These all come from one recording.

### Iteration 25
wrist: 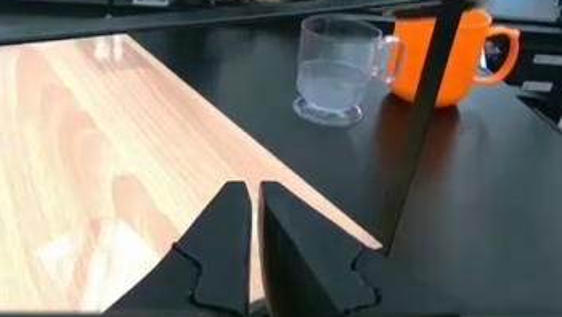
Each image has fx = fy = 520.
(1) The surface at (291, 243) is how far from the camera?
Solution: 81 mm.

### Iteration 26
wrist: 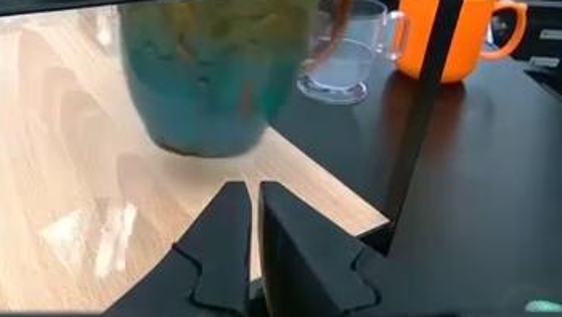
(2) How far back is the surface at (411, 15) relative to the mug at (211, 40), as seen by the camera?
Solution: 293 mm.
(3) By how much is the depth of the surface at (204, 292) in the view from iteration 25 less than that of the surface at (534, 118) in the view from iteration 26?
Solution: 446 mm.
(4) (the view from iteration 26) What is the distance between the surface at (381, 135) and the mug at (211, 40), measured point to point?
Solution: 262 mm.

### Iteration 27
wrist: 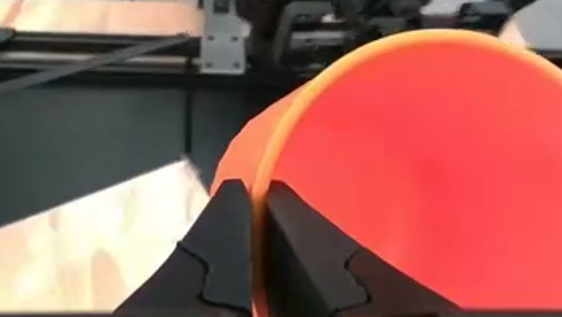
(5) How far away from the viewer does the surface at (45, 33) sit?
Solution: 604 mm.

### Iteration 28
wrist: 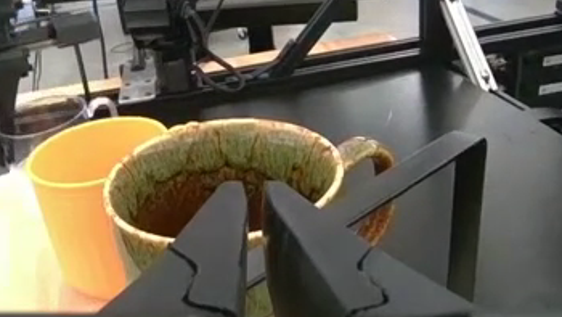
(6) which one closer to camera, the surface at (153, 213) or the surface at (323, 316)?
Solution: The surface at (323, 316).
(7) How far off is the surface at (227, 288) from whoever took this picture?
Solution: 64 mm.
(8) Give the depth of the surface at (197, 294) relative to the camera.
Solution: 62 mm.

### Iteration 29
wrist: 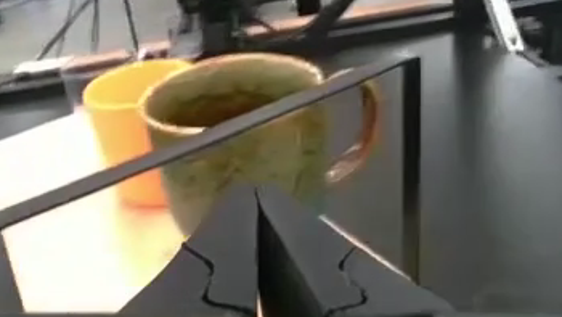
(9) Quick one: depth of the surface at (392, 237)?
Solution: 340 mm.
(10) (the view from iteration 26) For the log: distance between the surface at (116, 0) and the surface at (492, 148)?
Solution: 384 mm.
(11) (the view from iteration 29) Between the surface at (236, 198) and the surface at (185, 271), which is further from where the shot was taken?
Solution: The surface at (236, 198).
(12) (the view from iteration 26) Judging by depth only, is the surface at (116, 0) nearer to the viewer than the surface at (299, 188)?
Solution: Yes.
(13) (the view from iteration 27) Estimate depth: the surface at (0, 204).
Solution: 455 mm.
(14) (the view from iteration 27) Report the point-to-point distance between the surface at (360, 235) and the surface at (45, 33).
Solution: 572 mm.
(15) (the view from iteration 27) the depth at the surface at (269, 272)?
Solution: 91 mm.
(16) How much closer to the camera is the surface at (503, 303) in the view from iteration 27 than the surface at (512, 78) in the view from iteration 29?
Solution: 468 mm.
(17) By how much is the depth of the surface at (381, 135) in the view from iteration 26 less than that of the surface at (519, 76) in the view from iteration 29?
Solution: 161 mm.
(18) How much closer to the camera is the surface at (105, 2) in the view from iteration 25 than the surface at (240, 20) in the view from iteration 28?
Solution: 263 mm.
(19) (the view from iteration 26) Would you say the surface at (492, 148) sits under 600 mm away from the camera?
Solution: Yes.
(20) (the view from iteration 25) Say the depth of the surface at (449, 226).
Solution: 390 mm.
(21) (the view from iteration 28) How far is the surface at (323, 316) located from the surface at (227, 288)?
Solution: 14 mm.
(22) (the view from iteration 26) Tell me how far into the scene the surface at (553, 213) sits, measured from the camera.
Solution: 390 mm.
